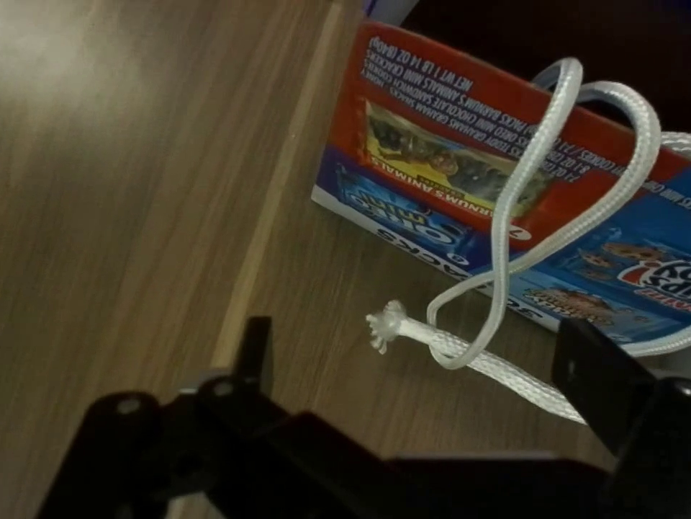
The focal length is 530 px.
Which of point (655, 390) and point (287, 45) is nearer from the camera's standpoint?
point (655, 390)

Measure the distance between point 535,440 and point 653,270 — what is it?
0.666 ft

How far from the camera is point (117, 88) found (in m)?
0.381

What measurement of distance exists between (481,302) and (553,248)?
196 mm

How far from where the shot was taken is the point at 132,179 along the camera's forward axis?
0.373 metres

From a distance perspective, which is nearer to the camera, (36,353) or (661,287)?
(661,287)

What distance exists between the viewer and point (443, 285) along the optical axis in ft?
1.317

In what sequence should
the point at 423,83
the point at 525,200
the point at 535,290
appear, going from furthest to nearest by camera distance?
the point at 535,290 → the point at 525,200 → the point at 423,83

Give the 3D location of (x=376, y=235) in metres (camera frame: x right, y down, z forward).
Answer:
(0.022, -0.018, 0.389)

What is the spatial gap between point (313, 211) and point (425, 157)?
171 millimetres

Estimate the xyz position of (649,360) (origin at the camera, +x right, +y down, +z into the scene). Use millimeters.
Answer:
(236, 79, 425)

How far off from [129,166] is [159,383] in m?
0.156

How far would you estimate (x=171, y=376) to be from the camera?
0.356 m

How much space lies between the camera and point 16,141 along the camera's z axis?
362 mm

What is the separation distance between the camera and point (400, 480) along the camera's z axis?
0.260 feet

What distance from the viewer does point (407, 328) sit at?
0.345 meters

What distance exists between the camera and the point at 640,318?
0.288 meters

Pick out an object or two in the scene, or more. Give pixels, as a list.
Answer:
- limp white cord [502, 217]
